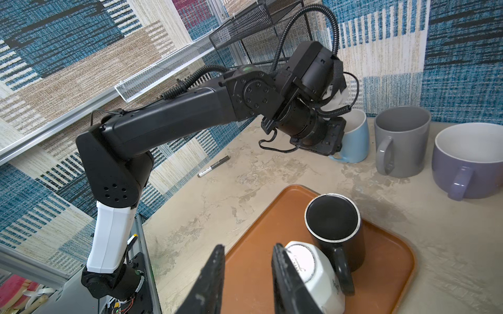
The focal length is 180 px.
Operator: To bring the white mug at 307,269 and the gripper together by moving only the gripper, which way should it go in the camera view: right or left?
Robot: right
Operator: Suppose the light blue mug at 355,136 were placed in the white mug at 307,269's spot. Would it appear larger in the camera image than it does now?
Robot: yes
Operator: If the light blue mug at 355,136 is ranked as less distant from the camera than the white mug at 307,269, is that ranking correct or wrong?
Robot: wrong
